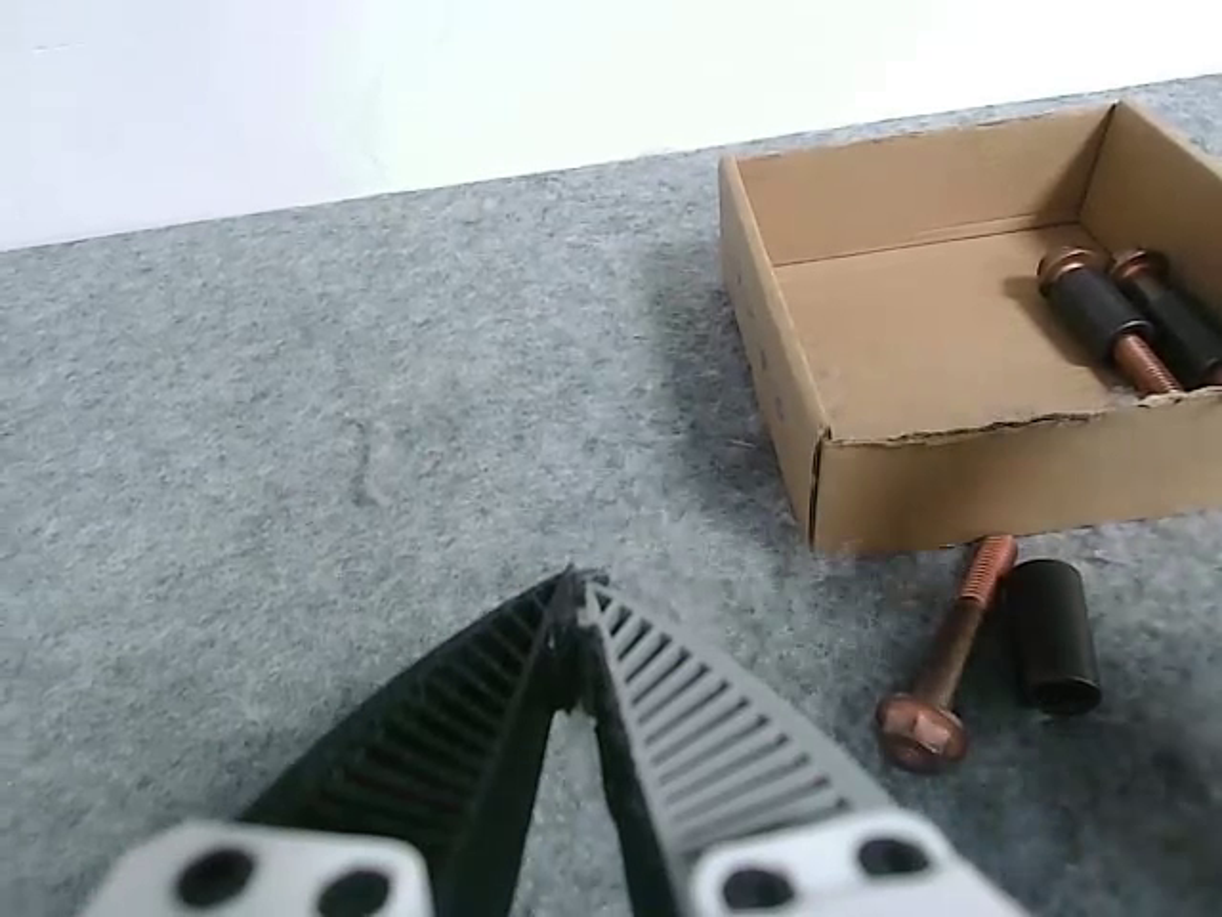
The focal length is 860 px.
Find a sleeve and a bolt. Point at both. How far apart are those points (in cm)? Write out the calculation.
Sleeve: at (1054, 637), depth: about 20.3 cm
Bolt: at (948, 660), depth: about 20.8 cm
Gap in the image plane: about 2.4 cm
Depth gap = 20.8 - 20.3 = 0.5 cm
Straight-line distance = sqrt(gap in the image plane^2 + depth gap^2) = sqrt(2.4^2 + 0.5^2) = 2.5 cm
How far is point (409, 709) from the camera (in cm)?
10.0
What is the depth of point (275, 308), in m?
0.378
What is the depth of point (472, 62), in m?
0.406
